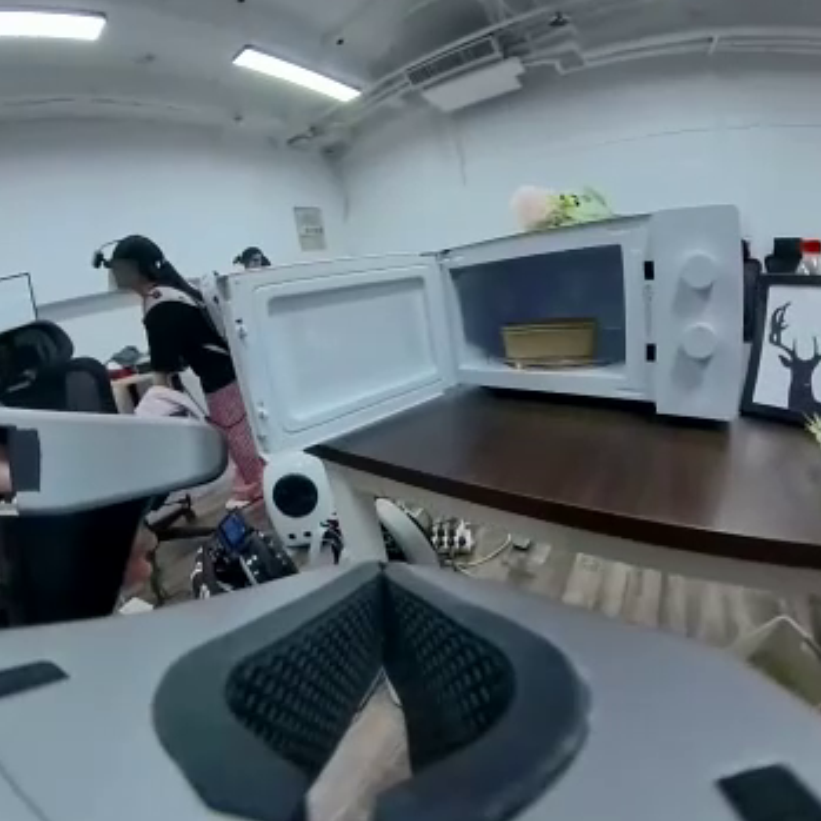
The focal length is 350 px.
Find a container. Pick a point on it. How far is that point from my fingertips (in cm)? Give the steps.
Where the fingertips would meet: pixel (373, 561), depth ≈ 10.7 cm
Container: pixel (549, 344), depth ≈ 55.9 cm
Forward = object depth − fingertip depth = 55.9 − 10.7 = 45.2 cm
Right of the fingertips ≈ 26.2 cm
Down from the fingertips ≈ -13.6 cm
Distance = √(forward² + right² + down²) = √(45.2² + 26.2² + (-13.6)²) = 54.0 cm
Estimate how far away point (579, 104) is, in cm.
257.3
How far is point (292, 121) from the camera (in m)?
3.364
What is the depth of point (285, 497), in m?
1.354
